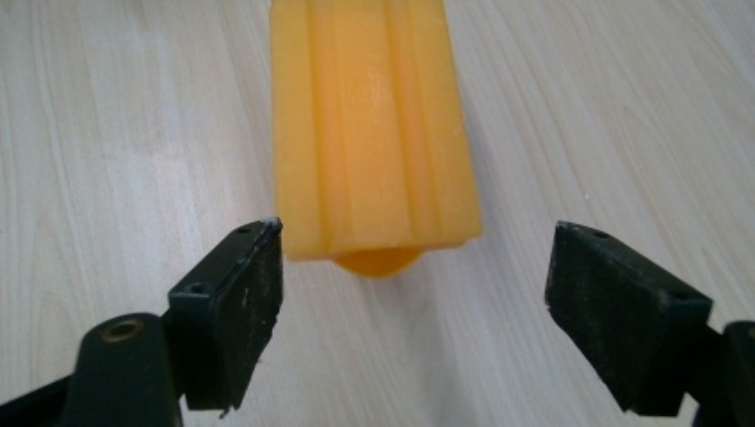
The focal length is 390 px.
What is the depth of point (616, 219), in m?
0.232
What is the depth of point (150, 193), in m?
0.217
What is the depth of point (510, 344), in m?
0.209
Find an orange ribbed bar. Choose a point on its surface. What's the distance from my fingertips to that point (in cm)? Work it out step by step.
Where the fingertips would meet: pixel (407, 235), depth ≈ 11.2 cm
Orange ribbed bar: pixel (376, 191), depth ≈ 13.6 cm
Ahead = object depth - fingertip depth = 13.6 - 11.2 = 2.4 cm
Right of the fingertips ≈ -0.9 cm
Down from the fingertips ≈ -1.4 cm
Total distance = √(ahead² + right² + down²) = √(2.4² + (-0.9)² + (-1.4)²) = 2.9 cm
